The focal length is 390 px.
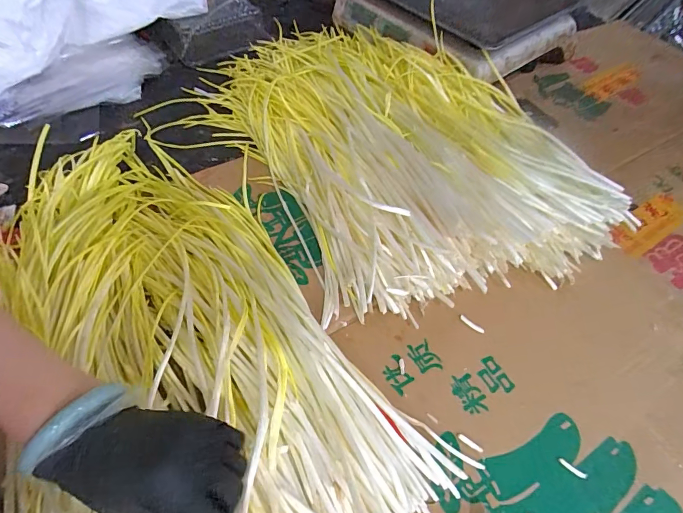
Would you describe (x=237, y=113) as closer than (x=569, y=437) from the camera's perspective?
No

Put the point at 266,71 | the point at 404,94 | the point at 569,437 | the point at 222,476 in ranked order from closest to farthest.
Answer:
the point at 222,476 < the point at 569,437 < the point at 404,94 < the point at 266,71

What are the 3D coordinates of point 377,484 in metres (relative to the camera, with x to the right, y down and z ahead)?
(0.029, 0.183, 0.312)

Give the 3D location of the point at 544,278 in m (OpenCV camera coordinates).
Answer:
(0.226, 0.024, 0.432)

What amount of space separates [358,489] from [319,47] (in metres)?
0.581

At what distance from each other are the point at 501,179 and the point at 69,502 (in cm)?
49.4

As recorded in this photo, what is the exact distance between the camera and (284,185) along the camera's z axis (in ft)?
1.653

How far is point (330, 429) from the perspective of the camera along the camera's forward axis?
33.6 cm

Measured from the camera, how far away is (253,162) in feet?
1.755

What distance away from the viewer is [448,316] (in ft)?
1.364

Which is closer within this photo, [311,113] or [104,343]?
[104,343]

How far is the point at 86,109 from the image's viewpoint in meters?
0.599

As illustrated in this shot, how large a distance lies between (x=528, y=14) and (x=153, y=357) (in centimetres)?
62.9

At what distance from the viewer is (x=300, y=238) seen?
1.550 feet

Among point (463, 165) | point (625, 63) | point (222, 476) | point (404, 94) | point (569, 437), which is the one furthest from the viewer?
point (625, 63)

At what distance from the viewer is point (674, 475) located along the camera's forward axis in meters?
0.341

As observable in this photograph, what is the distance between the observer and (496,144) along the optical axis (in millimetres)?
481

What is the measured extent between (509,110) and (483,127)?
0.189ft

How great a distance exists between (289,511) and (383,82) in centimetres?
51.0

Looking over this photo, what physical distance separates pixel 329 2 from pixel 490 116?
0.525 meters

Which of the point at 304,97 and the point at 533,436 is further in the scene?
the point at 304,97

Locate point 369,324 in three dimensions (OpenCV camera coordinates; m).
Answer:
(0.031, 0.074, 0.420)

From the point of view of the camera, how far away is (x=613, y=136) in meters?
0.588
